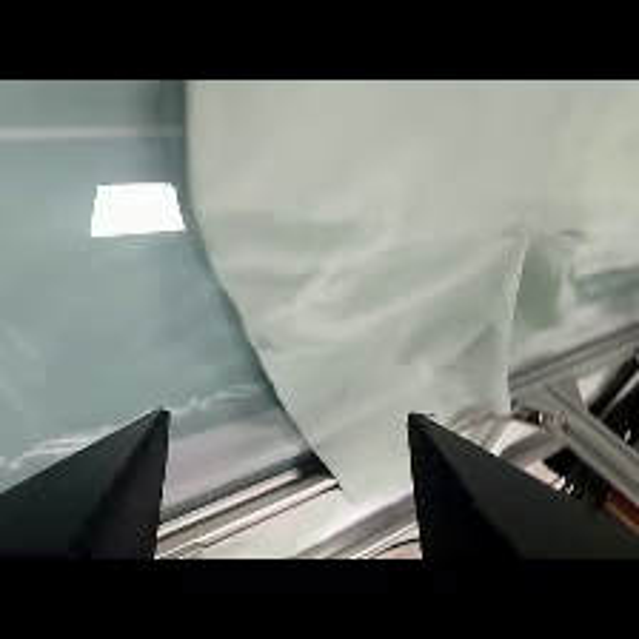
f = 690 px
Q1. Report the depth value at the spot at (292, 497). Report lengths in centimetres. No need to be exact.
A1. Depth: 38 cm.

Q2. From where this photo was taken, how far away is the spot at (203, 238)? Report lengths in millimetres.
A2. About 210 mm from the camera.

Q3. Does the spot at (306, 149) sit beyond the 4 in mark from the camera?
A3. yes

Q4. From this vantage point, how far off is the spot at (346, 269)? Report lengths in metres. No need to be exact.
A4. Roughly 0.27 m from the viewpoint.

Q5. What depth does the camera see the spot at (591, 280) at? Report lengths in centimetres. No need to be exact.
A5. It's roughly 45 cm from the lens.

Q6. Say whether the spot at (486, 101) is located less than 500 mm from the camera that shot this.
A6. yes

